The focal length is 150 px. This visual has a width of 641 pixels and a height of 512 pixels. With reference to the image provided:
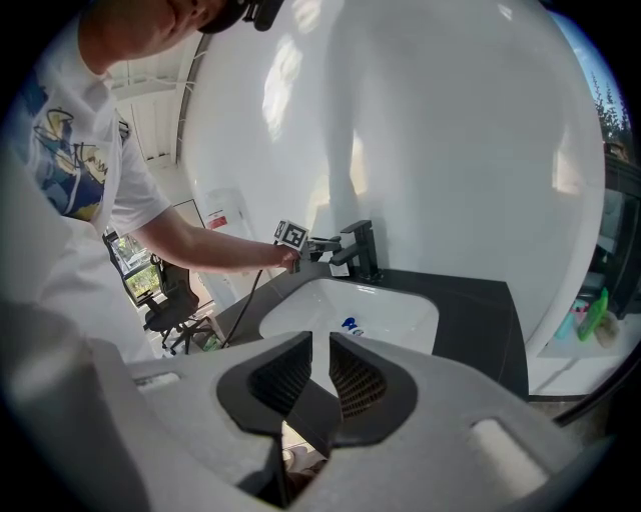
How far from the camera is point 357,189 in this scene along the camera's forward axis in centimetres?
43.1

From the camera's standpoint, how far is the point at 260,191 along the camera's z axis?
2.365 feet

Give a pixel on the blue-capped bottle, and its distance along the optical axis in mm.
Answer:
(351, 327), 456 mm

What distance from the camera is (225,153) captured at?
77.9cm

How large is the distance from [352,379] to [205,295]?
270.0 cm

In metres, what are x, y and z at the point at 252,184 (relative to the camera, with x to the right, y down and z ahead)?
(-0.384, -0.400, 0.740)

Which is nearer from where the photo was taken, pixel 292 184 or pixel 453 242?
pixel 453 242

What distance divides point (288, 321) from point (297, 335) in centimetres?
37.7

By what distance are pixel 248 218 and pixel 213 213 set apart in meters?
0.223

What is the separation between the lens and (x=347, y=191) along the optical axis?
45.4 cm

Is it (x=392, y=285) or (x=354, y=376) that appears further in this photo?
(x=392, y=285)

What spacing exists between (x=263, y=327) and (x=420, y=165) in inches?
23.06

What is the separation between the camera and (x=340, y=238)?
1.601 feet

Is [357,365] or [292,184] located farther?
[292,184]

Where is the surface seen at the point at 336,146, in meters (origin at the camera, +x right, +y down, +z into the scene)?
(0.039, -0.338, 0.399)

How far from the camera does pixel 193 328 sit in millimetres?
1274

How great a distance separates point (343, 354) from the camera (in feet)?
0.271

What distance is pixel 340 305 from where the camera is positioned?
521mm
